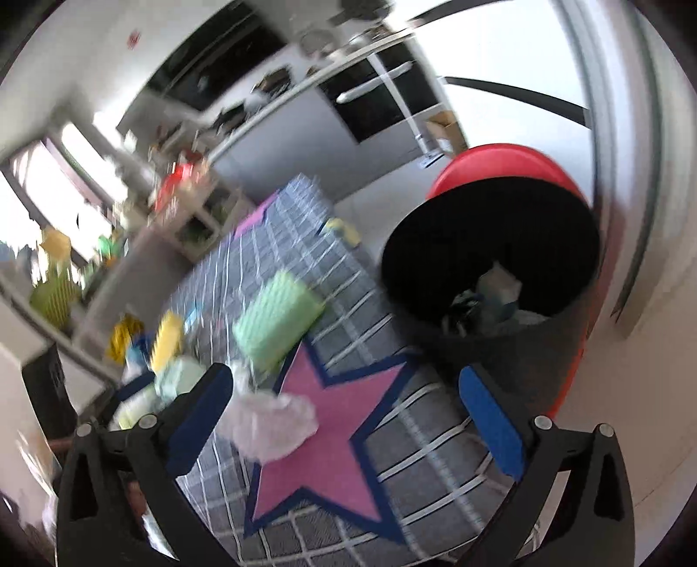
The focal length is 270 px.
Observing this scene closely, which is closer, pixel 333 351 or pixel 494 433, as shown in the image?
pixel 494 433

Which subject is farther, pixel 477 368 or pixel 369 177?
pixel 369 177

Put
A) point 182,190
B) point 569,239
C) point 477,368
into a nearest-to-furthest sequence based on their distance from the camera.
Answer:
point 477,368, point 569,239, point 182,190

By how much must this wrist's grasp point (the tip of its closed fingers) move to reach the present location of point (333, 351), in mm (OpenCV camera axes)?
(-12, 25, 124)

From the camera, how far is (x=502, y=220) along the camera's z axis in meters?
0.27

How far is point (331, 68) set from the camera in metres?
1.10

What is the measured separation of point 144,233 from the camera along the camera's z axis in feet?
3.37

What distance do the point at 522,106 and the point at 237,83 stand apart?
188.6 centimetres

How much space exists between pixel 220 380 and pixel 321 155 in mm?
1611

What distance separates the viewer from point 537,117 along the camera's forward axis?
0.44 m

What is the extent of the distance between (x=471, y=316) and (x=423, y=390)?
7.56 inches

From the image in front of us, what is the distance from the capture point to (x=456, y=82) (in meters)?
0.72

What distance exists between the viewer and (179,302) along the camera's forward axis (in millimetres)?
652

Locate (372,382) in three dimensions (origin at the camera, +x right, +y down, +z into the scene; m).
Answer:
(0.023, 0.078, 0.210)

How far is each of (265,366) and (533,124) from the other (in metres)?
0.80

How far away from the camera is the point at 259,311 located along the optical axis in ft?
0.98

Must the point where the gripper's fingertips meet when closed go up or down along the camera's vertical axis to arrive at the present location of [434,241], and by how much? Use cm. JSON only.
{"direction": "up", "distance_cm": 9.2}

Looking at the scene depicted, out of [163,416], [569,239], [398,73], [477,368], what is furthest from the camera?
[398,73]

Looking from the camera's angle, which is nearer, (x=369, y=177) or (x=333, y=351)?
(x=333, y=351)

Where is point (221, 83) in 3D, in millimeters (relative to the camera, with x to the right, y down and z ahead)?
(-893, -1473, 1364)

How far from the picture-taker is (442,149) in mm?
1347

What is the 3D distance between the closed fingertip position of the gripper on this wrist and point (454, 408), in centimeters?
9.9

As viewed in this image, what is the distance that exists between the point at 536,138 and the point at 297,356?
0.77 metres

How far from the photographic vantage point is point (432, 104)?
4.171ft

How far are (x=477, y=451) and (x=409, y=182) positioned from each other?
1.49 metres

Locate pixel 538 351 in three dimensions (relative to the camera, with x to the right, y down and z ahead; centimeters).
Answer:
(13.4, 4.4, 14.7)

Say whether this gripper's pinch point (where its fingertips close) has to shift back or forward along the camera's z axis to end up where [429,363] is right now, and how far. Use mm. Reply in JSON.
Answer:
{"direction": "forward", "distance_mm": 69}
